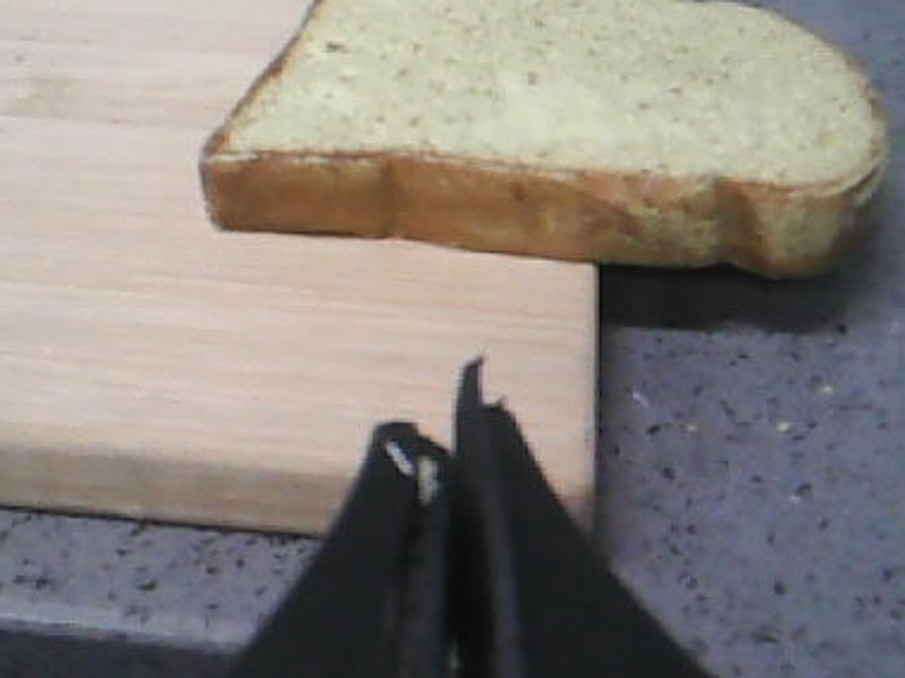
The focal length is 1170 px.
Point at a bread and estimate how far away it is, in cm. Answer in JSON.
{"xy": [605, 122], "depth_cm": 25.8}
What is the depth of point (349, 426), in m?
0.200
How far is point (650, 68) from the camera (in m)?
0.284
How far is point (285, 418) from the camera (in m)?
0.201
